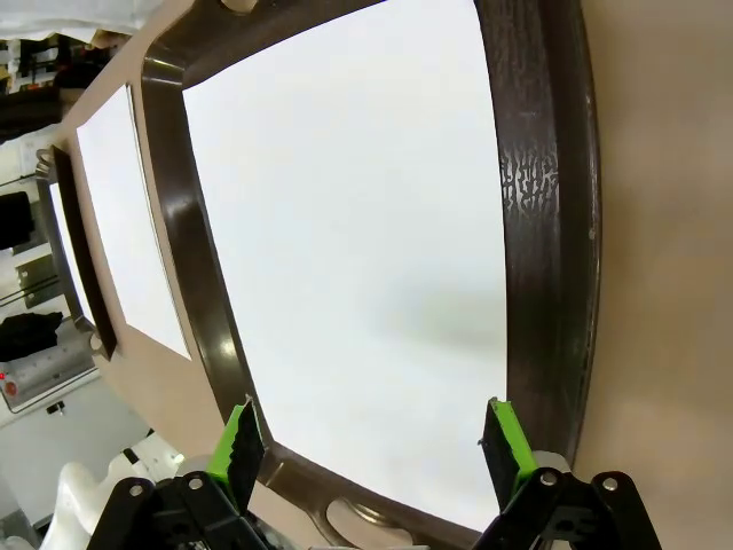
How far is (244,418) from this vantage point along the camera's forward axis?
0.127m

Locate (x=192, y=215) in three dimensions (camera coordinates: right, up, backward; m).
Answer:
(-0.131, 0.051, -0.286)

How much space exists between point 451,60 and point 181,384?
0.478m

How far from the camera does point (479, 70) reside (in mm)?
135

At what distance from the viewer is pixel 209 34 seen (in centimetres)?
20.9

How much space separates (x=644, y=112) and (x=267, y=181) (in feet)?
0.633

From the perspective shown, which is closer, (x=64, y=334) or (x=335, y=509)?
(x=335, y=509)

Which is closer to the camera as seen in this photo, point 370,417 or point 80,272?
point 370,417

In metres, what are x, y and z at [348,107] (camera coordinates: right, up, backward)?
(-0.009, 0.081, -0.177)

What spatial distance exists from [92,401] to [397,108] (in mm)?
4837

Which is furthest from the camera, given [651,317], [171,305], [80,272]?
[80,272]

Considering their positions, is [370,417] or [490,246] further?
[370,417]

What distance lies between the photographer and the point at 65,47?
1880 millimetres

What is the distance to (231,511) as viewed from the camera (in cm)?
8.4

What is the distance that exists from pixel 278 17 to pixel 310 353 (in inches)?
7.86

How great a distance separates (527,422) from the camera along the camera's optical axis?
176 mm

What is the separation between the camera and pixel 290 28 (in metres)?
0.179

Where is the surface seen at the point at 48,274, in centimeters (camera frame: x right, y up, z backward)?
(-319.2, 10.1, -323.7)

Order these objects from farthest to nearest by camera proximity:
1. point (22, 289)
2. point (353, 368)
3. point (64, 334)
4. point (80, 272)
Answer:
point (64, 334)
point (22, 289)
point (80, 272)
point (353, 368)

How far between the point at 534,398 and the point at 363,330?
97 millimetres

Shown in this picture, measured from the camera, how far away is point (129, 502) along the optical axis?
7.8 centimetres

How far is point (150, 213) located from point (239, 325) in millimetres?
160

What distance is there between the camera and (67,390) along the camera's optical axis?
3.457 metres
